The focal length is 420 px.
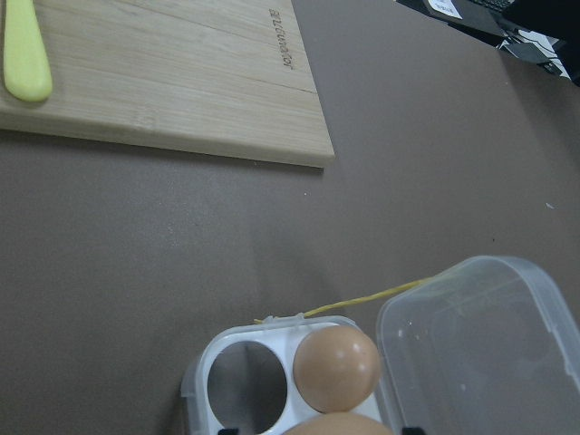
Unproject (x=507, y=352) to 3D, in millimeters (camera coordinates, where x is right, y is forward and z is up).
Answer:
(94, 181, -57)

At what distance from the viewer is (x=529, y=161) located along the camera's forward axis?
52.7 centimetres

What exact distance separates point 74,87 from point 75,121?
2.3 centimetres

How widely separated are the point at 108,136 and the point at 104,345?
0.395 feet

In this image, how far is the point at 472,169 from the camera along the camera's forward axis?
452mm

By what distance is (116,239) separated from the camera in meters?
0.231

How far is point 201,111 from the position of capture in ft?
0.923

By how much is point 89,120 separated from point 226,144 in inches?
3.30

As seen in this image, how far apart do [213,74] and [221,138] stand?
2.17 inches

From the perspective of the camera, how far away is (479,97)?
0.543 meters

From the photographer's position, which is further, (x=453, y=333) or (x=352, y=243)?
(x=352, y=243)

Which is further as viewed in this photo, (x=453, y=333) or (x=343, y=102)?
(x=343, y=102)

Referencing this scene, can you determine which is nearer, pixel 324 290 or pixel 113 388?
pixel 113 388

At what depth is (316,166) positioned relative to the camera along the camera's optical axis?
0.331 m

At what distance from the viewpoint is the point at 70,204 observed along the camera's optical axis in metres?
0.228

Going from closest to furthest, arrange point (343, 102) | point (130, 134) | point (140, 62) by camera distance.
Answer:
1. point (130, 134)
2. point (140, 62)
3. point (343, 102)

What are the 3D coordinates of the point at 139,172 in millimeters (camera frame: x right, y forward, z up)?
(-92, 256, 29)

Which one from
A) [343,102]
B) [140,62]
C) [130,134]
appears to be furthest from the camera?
[343,102]

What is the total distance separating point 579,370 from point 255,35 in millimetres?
314

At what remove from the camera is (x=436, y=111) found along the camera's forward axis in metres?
0.470

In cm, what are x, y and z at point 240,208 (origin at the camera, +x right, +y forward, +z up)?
(-3.3, 28.1, 0.7)

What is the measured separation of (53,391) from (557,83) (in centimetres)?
83.8

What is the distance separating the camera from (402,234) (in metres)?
0.348
